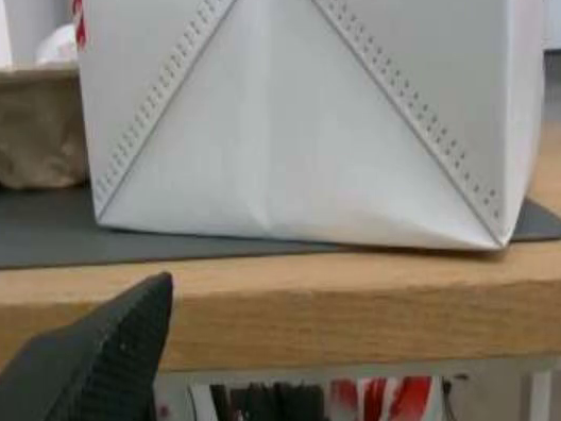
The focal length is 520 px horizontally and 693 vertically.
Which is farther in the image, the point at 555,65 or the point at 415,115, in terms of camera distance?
the point at 555,65

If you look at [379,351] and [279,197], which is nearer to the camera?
[379,351]

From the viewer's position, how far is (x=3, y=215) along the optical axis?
330mm

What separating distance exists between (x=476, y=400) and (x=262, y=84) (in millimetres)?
1676

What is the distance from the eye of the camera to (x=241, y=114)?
224 mm

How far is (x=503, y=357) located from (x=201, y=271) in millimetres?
106

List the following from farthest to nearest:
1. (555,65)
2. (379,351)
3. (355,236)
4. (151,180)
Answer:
1. (555,65)
2. (151,180)
3. (355,236)
4. (379,351)

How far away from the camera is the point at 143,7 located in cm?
24.0

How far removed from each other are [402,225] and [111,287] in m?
0.105

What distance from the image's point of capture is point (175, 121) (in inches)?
9.43

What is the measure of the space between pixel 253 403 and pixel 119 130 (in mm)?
1401

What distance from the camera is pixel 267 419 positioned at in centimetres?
149.7

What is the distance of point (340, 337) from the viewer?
0.167 m

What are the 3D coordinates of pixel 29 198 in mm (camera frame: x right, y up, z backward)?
(-175, 5, -387)

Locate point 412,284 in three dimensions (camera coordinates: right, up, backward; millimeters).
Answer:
(43, -18, -162)

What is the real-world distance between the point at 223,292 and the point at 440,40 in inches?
3.84

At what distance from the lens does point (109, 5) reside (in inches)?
9.71

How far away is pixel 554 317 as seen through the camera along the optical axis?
153 millimetres

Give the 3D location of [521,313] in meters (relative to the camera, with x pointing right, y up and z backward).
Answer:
(0.076, -0.024, -0.155)

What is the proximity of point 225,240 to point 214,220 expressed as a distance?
10 mm

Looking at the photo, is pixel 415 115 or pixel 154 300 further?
pixel 415 115

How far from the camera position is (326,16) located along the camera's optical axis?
20.0 cm

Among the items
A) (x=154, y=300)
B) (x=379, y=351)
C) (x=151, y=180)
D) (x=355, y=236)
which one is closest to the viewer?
(x=154, y=300)
